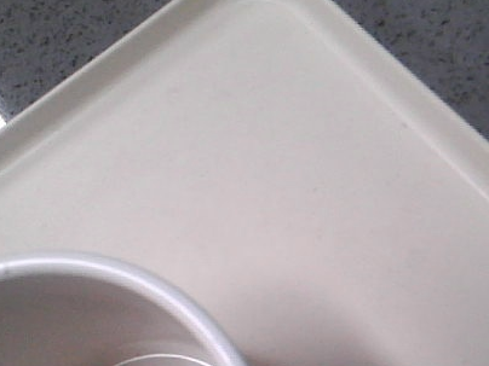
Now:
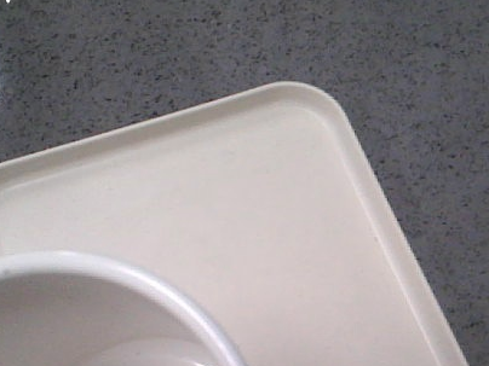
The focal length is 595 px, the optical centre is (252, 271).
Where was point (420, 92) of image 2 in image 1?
out of view
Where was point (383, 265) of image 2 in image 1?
[426, 156]
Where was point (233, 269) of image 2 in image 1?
[219, 235]
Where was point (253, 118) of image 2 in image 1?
[194, 37]
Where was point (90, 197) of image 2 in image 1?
[18, 208]
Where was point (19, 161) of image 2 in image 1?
out of view
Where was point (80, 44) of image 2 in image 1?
out of view
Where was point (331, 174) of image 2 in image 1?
[315, 65]
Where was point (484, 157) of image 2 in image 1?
out of view
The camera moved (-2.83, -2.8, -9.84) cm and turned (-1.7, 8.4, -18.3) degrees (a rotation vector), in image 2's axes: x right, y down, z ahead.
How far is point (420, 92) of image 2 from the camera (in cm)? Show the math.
Match in image 1: out of view, so can't triangulate
Depth by eye ≈ 36.0 cm
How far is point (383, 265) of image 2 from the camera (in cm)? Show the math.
Match in image 1: (426, 156)
Lens distortion: small
With the camera's turn undone = (426, 156) rotated by (1.7, -8.4, 18.3) degrees = (365, 187)
Disparity in y = 187 − 265 = -78 px
Pixels from centre = 187 − 271 = -84 px
Depth = (focal length × move down − pixels from centre × move ahead) / disparity = (595 × (-2.8) − (-84) × (-9.84)) / (-78) = (-1666 − 826.56) / (-78) = -2492.56 / (-78) = 32.0 cm
